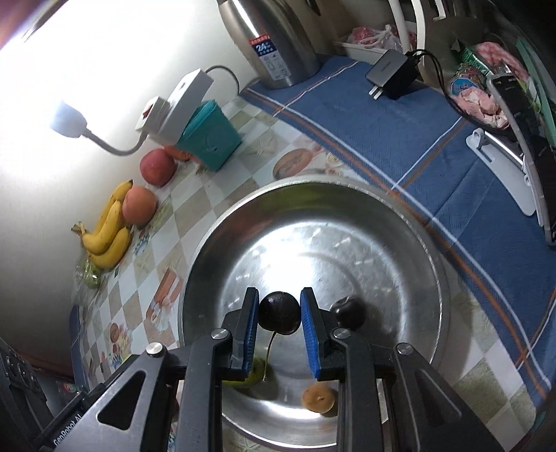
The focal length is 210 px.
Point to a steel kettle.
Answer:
(275, 38)

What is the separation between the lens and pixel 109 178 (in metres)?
0.37

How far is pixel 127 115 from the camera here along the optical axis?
0.31 m

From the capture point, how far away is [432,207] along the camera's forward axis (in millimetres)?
153

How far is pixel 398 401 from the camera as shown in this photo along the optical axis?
1.90 inches

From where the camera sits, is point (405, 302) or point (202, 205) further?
point (202, 205)

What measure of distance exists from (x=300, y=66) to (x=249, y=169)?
233 millimetres

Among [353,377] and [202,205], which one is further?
[202,205]

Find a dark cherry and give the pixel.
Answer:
(280, 312)

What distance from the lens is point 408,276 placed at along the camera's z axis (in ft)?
0.45

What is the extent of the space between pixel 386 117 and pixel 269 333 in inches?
10.87

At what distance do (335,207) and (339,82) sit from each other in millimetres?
248

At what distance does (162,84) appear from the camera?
0.30 m

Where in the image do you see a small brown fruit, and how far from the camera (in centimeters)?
[319, 397], 12.2 centimeters

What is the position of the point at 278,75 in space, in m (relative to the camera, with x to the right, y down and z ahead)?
(0.003, -0.298, 0.304)

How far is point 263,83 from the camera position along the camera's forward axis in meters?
0.35

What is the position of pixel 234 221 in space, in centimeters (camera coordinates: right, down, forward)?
(-4.3, -1.8, 21.2)

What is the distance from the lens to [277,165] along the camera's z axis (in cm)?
25.0

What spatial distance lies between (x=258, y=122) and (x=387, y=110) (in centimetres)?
19.9

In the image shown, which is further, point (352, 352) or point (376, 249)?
point (376, 249)
